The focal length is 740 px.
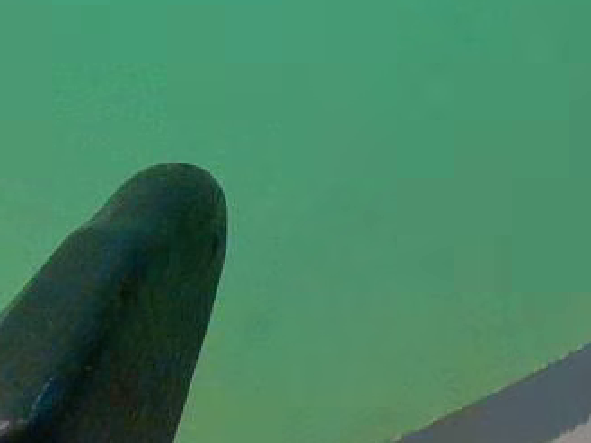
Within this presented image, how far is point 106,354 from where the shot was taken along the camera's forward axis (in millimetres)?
69

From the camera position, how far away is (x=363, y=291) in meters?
0.219

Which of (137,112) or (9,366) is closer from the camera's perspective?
(9,366)

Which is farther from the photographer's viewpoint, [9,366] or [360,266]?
[360,266]

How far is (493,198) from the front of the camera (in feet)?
0.702

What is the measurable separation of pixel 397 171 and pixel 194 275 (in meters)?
0.118

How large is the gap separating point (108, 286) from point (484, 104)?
146 mm

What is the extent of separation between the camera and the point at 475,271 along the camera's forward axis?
0.227 m

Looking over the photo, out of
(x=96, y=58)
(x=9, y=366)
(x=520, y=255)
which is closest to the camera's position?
(x=9, y=366)

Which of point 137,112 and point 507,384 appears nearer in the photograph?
point 137,112

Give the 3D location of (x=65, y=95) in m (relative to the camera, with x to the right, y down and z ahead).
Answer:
(-0.050, -0.028, 0.167)

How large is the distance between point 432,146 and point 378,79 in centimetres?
2.7

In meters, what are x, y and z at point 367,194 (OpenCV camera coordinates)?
(0.020, -0.007, 0.201)

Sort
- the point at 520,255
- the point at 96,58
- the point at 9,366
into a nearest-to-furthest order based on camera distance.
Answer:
the point at 9,366 → the point at 96,58 → the point at 520,255

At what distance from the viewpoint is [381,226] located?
0.683 ft

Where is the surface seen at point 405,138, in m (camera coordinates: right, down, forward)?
(0.030, -0.022, 0.195)

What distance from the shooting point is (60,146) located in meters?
0.173

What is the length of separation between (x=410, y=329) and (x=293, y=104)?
8.9 centimetres

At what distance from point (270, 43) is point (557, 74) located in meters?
0.084

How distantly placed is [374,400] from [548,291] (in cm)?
6.9

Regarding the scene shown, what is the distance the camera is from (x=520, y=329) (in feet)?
0.814

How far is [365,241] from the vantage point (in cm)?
20.9

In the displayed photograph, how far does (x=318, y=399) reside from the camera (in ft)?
0.781
